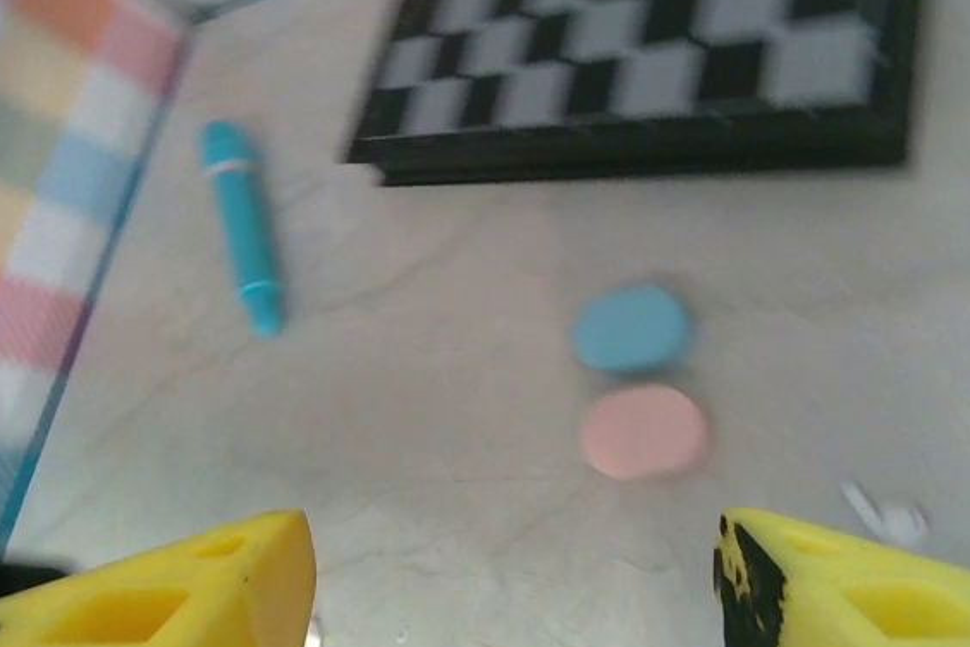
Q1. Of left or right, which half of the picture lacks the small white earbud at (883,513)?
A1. left

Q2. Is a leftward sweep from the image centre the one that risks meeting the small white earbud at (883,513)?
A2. no

